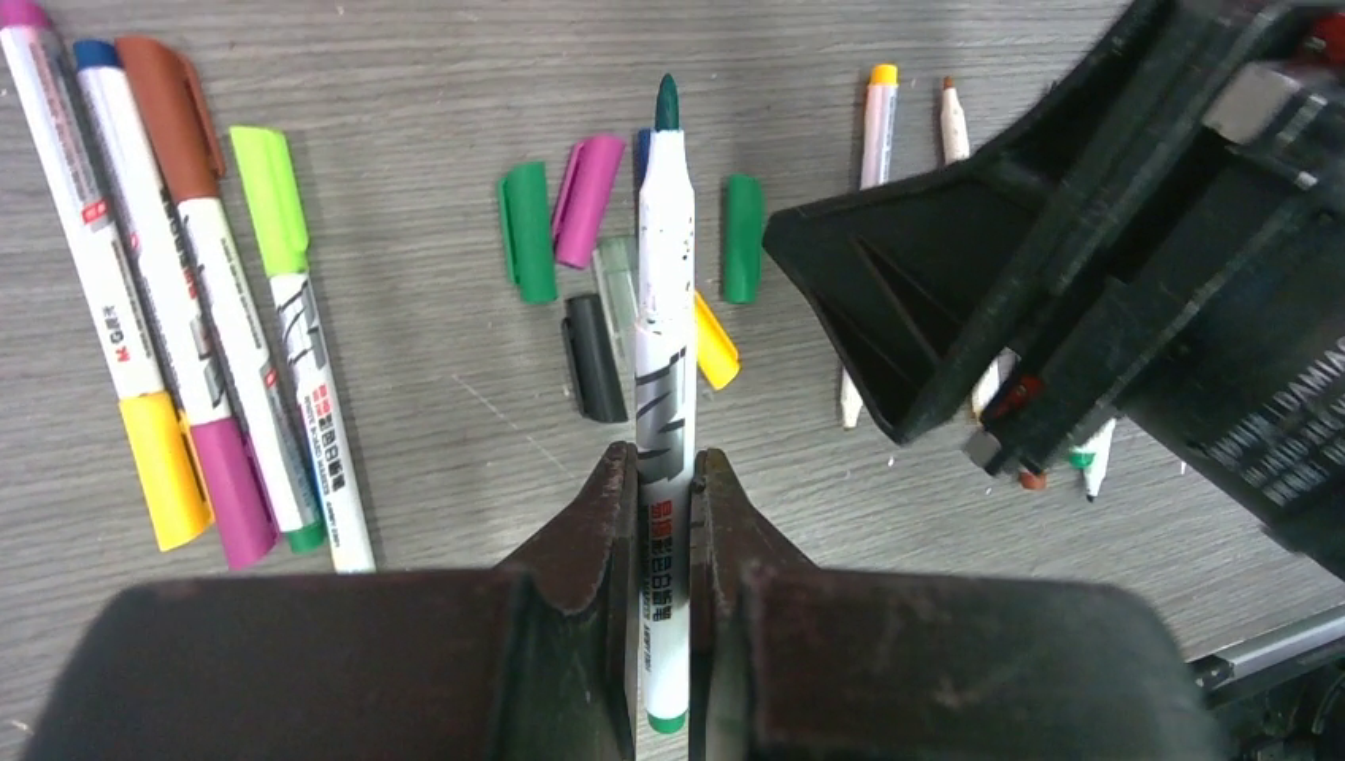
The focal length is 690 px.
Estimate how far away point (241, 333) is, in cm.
18.3
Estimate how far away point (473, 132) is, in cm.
20.7
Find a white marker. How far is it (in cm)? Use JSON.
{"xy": [881, 107], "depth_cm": 23.9}
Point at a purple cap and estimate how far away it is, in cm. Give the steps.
Position in the image: (595, 157)
Endpoints: (563, 264), (602, 135)
Apparent size = √((602 − 563)² + (264 − 135)²) = 135 px
Actual size ≈ 4.1 cm
Depth = focal length × actual size / apparent size = 690 × 4.1 / 135 = 21.0 cm
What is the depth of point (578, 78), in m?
0.215
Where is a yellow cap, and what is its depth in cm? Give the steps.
Position in the image: (180, 511)
Endpoints: (144, 395), (188, 540)
Apparent size = √((188 − 144)² + (540 − 395)²) = 152 px
Actual size ≈ 4.0 cm
Depth = focal length × actual size / apparent size = 690 × 4.0 / 152 = 18.2 cm
